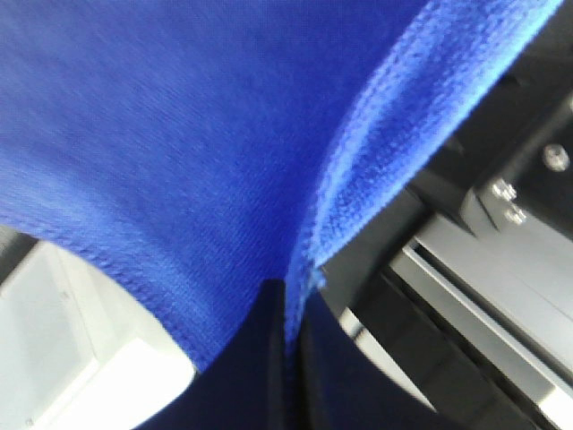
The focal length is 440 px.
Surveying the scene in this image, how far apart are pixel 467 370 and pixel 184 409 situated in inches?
10.23

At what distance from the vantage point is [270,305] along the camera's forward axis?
0.100 metres

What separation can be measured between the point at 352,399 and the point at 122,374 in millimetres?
731

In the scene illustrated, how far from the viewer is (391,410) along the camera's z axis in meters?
0.063

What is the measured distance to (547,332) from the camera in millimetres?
272

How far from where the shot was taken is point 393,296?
1.044 feet

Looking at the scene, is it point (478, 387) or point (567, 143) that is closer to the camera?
point (567, 143)

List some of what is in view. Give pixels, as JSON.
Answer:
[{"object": "towel", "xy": [180, 134]}]

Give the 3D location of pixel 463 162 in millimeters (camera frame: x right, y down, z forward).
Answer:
(83, -15, 207)

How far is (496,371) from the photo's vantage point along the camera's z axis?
34.4cm

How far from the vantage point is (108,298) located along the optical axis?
2.399 feet

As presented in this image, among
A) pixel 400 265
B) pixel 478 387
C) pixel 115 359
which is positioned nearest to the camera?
pixel 478 387

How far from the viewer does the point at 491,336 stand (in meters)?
0.349

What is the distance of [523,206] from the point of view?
212 millimetres

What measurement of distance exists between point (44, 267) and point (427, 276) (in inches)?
29.41

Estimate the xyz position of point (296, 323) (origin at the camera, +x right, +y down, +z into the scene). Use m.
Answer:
(0.003, 0.027, 0.094)

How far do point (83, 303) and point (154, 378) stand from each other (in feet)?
0.569

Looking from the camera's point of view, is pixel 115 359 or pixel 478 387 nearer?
pixel 478 387
